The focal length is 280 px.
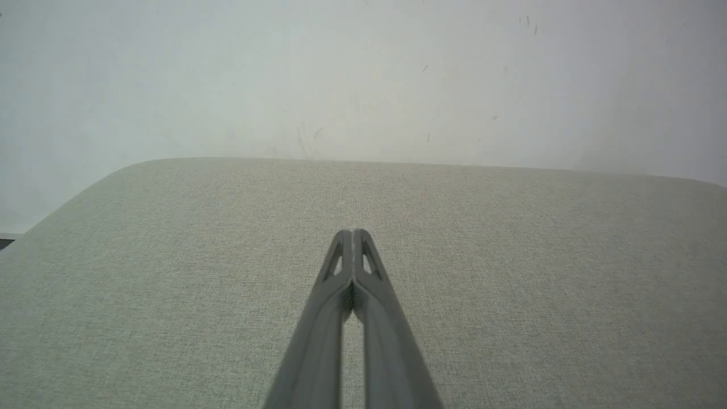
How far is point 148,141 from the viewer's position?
0.560m

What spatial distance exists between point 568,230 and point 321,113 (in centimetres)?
42.7

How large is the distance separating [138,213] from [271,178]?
151mm

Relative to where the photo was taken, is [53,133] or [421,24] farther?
[53,133]

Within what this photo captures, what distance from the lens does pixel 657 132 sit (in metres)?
0.547

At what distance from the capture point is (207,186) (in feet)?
1.149

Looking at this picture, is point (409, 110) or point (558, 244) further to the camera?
point (409, 110)

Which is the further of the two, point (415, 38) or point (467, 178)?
point (415, 38)

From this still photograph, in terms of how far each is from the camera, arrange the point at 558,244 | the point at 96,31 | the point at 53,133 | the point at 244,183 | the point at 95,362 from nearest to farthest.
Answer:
the point at 95,362
the point at 558,244
the point at 244,183
the point at 96,31
the point at 53,133

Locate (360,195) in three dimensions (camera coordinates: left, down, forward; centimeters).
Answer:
(0.2, -0.1, 33.6)

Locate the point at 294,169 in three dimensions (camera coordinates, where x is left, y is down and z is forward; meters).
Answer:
(0.099, -0.040, 0.409)

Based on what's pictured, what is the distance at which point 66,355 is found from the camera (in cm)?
17.3

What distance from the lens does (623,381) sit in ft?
0.535

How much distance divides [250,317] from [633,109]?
29.04 inches

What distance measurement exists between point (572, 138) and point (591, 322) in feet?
1.632

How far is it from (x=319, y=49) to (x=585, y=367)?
0.508 metres

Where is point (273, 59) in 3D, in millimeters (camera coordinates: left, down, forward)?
(151, -235, 473)

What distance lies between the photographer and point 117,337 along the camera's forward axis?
18.3 centimetres

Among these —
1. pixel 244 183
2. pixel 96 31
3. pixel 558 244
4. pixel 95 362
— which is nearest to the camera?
pixel 95 362

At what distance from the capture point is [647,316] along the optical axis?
0.198m

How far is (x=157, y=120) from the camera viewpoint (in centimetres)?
53.5

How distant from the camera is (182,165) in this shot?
0.412 metres

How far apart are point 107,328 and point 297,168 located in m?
0.272
